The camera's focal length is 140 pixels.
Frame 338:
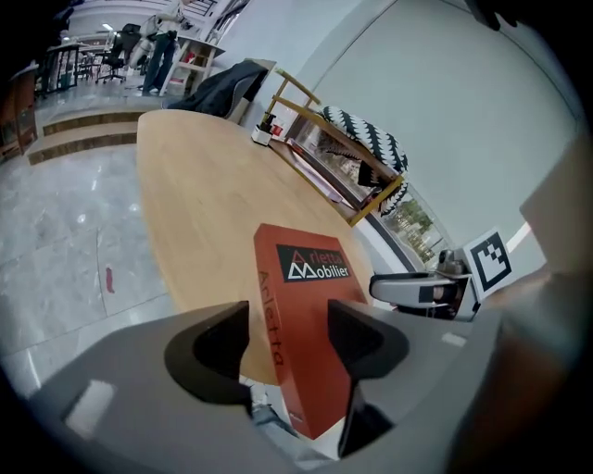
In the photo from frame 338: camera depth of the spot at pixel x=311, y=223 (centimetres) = 34.0
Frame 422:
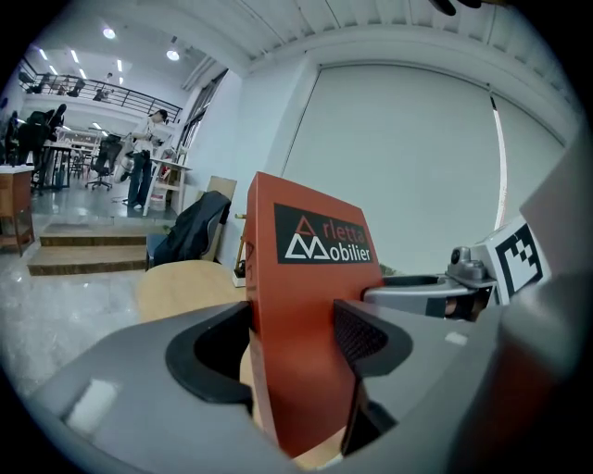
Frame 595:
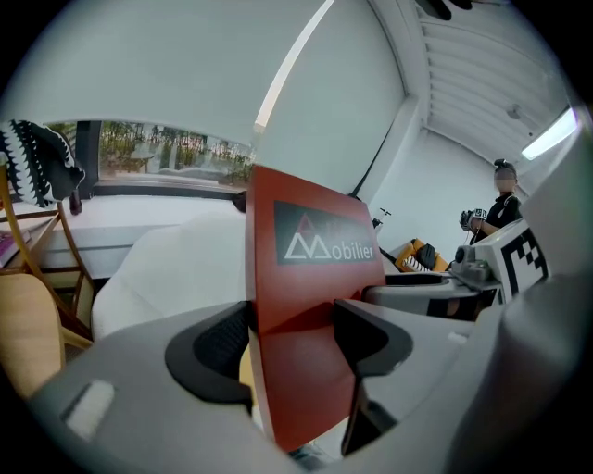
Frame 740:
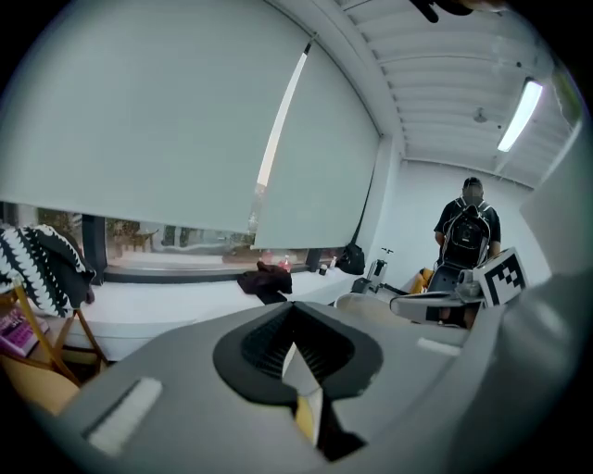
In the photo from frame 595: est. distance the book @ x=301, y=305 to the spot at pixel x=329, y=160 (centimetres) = 129.6
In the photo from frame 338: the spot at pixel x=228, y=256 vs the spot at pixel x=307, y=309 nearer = spot at pixel x=307, y=309
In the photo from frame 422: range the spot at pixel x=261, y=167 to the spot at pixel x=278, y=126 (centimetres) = 38.6
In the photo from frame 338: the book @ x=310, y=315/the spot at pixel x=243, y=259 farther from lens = spot at pixel x=243, y=259
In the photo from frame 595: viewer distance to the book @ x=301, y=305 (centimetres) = 8.8
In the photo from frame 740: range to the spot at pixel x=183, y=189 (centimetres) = 51.8
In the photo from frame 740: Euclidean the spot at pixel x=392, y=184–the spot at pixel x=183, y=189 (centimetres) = 290.0
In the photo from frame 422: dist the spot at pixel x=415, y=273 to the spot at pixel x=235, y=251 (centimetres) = 144.3
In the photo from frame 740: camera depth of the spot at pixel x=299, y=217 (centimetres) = 103.6
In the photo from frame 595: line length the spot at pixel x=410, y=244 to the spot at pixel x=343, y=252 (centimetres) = 275.3
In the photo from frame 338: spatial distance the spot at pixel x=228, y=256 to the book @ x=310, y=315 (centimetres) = 12.4
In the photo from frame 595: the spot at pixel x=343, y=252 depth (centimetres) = 11.6
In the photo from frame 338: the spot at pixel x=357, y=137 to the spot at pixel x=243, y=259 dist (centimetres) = 45.6
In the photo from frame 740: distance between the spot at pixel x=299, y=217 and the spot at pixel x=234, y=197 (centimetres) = 50.2
